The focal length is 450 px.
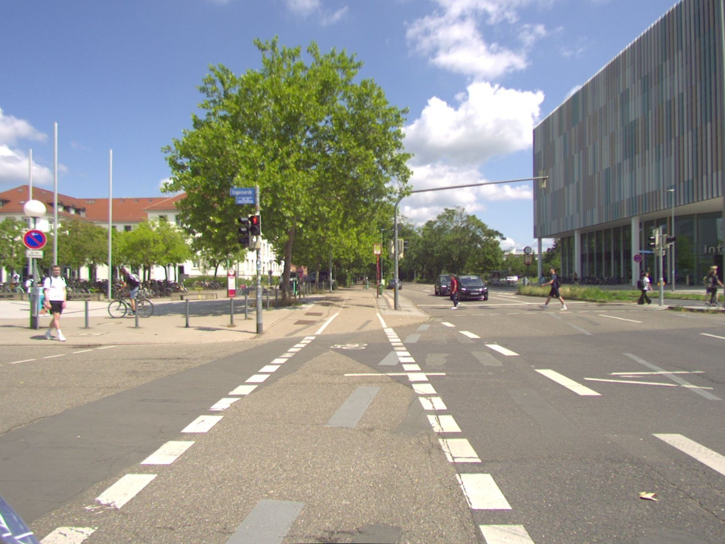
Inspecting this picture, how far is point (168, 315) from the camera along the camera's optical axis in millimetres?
16514

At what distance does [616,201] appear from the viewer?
5719cm

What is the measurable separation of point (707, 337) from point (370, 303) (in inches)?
587

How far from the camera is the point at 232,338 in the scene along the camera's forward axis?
10.9 m

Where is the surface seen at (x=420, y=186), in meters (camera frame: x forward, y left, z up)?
(21.03, -2.68, 3.86)

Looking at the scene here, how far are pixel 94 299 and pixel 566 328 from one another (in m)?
29.4

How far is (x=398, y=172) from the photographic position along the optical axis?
19.8m

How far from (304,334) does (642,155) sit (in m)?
53.9

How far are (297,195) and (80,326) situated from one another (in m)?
8.53

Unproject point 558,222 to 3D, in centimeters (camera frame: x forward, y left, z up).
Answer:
(7402, -3137, 767)

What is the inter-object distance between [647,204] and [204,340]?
54.4m

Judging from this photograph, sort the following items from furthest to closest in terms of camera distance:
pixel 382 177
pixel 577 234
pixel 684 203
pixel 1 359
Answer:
pixel 577 234 → pixel 684 203 → pixel 382 177 → pixel 1 359

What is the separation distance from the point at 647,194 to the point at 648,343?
50.6m

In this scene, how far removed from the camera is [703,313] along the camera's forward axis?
48.9ft

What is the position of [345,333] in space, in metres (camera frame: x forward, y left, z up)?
(11.34, 0.43, -1.51)

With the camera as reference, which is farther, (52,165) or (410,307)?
(52,165)

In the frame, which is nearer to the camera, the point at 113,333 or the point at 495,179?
the point at 113,333

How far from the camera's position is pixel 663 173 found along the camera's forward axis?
160 ft

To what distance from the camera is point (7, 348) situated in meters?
9.51

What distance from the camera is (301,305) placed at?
19.7 metres

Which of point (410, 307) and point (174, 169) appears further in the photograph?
point (410, 307)

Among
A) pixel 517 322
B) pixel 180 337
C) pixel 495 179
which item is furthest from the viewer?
pixel 495 179

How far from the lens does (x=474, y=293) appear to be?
28400 millimetres
